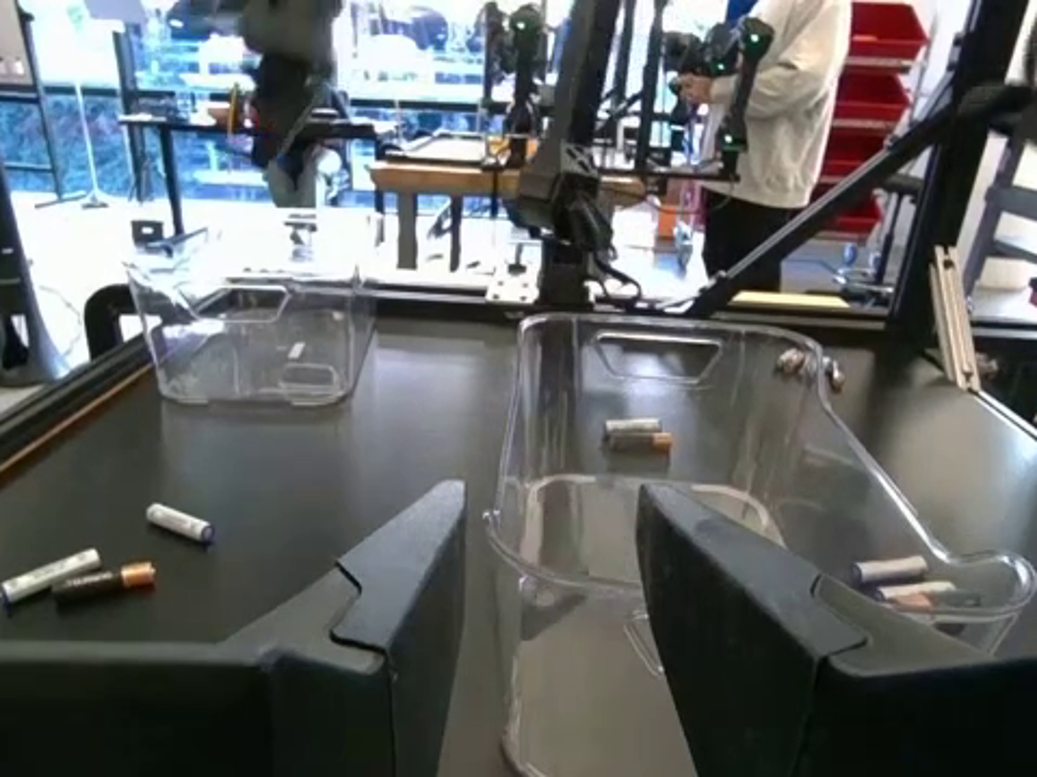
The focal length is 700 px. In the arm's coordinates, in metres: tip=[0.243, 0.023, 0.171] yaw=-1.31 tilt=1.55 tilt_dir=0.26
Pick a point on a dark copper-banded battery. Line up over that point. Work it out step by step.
Dark copper-banded battery: pixel (107, 583)
Going straight down, the gripper lands: below the picture
Error right in the picture ≈ -0.193 m
Error up in the picture ≈ 0.182 m
Picture right, in the arm's axes = (cos(yaw), sin(yaw)) = (cos(-1.31), sin(-1.31)) = (0.258, -0.966)
Picture up, in the arm's axes = (-sin(yaw), cos(yaw)) = (0.966, 0.258)
Move = error right × picture right + error up × picture up = -0.193 × (0.258, -0.966) + 0.182 × (0.966, 0.258) = (0.126, 0.233) m
Goal = tip + move = (0.243, 0.023) + (0.126, 0.233) = (0.369, 0.256) m
Length of the move = √(0.126² + 0.233²) = 0.265 m
Lined up before the move (within 0.02 m)? 0.265 ≥ 0.02, so no
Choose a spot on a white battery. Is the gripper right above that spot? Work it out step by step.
White battery: pixel (31, 583)
Going straight down, the gripper lands: below the picture
Error right in the picture ≈ -0.227 m
Error up in the picture ≈ 0.178 m
Picture right, in the arm's axes = (cos(yaw), sin(yaw)) = (cos(-1.31), sin(-1.31)) = (0.258, -0.966)
Picture up, in the arm's axes = (-sin(yaw), cos(yaw)) = (0.966, 0.258)
Move = error right × picture right + error up × picture up = -0.227 × (0.258, -0.966) + 0.178 × (0.966, 0.258) = (0.113, 0.265) m
Goal = tip + move = (0.243, 0.023) + (0.113, 0.265) = (0.356, 0.288) m
Length of the move = √(0.113² + 0.265²) = 0.288 m
Lined up (within 0.02 m)? 0.288 ≥ 0.02, so no
